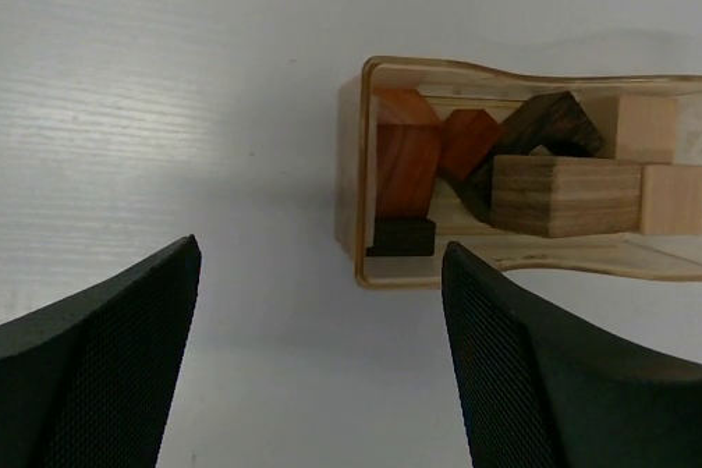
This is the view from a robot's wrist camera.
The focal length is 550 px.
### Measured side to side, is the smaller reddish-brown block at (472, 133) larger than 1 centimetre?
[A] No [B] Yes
[B] Yes

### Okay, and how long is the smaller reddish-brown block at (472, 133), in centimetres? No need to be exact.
3 centimetres.

